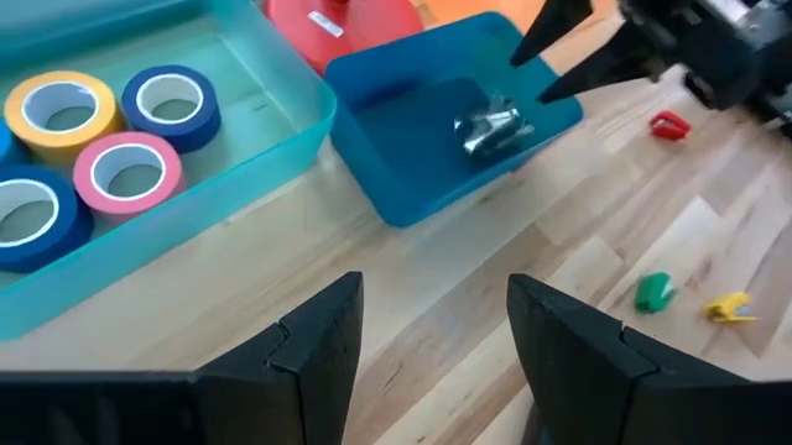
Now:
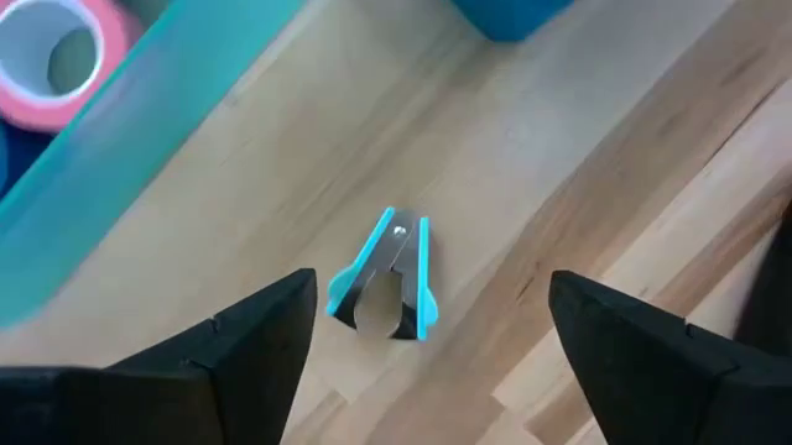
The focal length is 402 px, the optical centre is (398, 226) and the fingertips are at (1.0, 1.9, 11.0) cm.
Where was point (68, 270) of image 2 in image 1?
[61, 310]
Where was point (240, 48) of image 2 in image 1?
[244, 197]
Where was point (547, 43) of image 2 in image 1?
[421, 232]
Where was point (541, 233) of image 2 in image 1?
[404, 343]
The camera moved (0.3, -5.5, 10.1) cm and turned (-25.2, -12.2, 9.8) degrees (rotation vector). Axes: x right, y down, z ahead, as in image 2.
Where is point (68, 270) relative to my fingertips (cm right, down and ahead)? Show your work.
In image 1: (61, 310)
Lens distortion: small
With the camera's turn undone = (61, 310) rotated by (25.2, 12.2, -9.8) degrees = (193, 173)
Parallax in x = 193 - 68 = 125 px
Pixels from centre = 193 - 398 = -205 px
Depth = (focal length · move right - pixels from centre · move ahead) / parallax = (402 · 0.3 - (-205) · 10.1) / 125 = (120.6 - (-2070.5)) / 125 = 2191.1 / 125 = 17.5 cm
Right of the camera ≈ -14.6 cm
Down from the camera ≈ 1.9 cm
Offset = (right, down, depth) - fingertips = (-14.6, 1.9, 17.5) - (1.0, 1.9, 11.0) = (-15.6, 0.0, 6.5) cm
Would closing now pinch that exact spot? no
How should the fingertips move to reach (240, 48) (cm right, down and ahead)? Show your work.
In image 1: (244, 197)
Lens distortion: small
With the camera's turn undone = (244, 197) rotated by (25.2, 12.2, -9.8) degrees = (306, 32)
Parallax in x = 306 - 240 = 66 px
Pixels from centre = 306 - 398 = -92 px
Depth = (focal length · move right - pixels from centre · move ahead) / parallax = (402 · 0.3 - (-92) · 10.1) / 66 = (120.6 - (-929.2)) / 66 = 1049.8 / 66 = 15.9 cm
Right of the camera = (x - centre x) · depth / focal length = (240 - 398) · 15.9 / 402 = -6.2 cm
Down from the camera = (y - centre y) · depth / focal length = (48 - 226) · 15.9 / 402 = -7.0 cm
Offset = (right, down, depth) - fingertips = (-6.2, -7.0, 15.9) - (1.0, 1.9, 11.0) = (-7.2, -8.9, 4.9) cm
Would closing now pinch that exact spot? no
